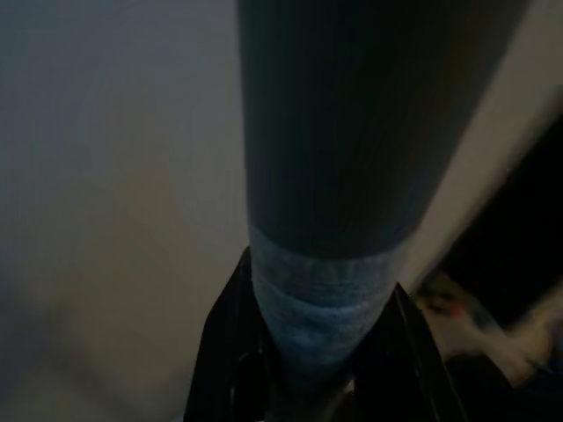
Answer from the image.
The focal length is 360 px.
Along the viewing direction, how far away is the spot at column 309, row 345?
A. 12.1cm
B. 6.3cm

B

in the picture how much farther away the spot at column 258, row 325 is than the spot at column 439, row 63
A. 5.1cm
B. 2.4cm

B

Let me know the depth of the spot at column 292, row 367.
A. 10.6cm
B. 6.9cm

B

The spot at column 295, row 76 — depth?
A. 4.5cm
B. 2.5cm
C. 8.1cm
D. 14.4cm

A

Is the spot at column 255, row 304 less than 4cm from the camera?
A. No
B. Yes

A

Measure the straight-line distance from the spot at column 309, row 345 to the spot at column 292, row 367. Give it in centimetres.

0.9cm.

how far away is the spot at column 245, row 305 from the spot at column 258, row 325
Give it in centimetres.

0.5cm.

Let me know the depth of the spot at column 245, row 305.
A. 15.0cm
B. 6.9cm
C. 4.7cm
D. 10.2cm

B

